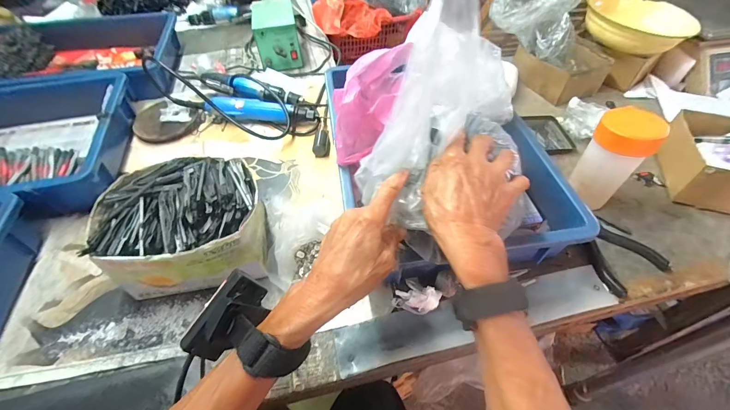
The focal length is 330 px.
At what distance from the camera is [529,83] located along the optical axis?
0.684 m

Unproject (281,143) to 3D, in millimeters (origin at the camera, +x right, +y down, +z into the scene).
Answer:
(-149, -110, 590)

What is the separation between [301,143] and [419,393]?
0.561m

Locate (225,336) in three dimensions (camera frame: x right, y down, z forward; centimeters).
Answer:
(-10.7, 10.1, 25.3)

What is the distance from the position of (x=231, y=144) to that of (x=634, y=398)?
118.2 centimetres

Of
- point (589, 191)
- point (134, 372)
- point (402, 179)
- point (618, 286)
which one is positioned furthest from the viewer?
point (589, 191)

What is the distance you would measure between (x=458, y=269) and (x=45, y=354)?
0.450 metres

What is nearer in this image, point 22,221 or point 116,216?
point 116,216

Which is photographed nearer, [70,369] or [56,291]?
[70,369]

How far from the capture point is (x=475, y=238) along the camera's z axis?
10.10 inches

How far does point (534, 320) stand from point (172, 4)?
47.28 inches

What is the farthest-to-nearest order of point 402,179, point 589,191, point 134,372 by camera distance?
point 589,191, point 134,372, point 402,179

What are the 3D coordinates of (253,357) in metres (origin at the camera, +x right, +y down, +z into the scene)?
(-0.078, 0.106, 0.230)

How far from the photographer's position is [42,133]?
0.601m

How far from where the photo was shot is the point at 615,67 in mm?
679

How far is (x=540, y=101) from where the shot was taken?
667 millimetres

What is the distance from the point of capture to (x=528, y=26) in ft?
2.061

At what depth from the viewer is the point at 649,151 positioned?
0.401 metres

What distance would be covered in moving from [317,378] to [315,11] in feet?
2.818

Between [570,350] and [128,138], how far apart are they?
1237 millimetres

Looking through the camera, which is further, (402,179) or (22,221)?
(22,221)

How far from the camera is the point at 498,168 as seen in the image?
0.970 feet

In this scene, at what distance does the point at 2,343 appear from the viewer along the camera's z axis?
364 mm
